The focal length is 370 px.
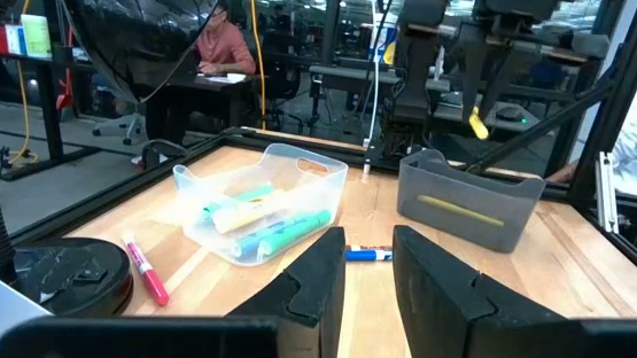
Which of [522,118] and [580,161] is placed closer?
[580,161]

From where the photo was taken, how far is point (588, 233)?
582mm

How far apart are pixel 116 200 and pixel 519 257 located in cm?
55.3

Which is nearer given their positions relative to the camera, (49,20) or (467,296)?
(467,296)

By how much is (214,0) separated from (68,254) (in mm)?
265

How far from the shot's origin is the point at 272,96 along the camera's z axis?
132.64 inches

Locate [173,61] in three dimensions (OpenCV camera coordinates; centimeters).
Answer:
(-10.2, -8.3, 26.6)

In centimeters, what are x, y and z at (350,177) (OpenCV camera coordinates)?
(6.2, -0.3, 71.0)

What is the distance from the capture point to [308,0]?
127.24 inches

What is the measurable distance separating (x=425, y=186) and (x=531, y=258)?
0.172 metres

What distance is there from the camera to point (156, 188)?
0.578m

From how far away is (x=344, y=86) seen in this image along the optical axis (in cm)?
119.9

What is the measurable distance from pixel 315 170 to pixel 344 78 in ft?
1.874

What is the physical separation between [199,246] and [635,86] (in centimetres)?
73.2

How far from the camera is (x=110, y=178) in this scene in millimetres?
2555

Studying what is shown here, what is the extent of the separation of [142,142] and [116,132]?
0.328 meters

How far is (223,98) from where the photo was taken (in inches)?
87.59

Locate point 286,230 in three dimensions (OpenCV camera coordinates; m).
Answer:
(-0.038, 0.062, 0.451)

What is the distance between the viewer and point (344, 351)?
313mm

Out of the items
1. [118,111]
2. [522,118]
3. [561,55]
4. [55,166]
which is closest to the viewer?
[561,55]

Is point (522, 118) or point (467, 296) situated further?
point (522, 118)

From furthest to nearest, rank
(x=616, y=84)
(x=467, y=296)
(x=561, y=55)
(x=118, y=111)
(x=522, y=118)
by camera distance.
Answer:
(x=118, y=111)
(x=522, y=118)
(x=616, y=84)
(x=561, y=55)
(x=467, y=296)

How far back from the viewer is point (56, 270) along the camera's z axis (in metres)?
0.328
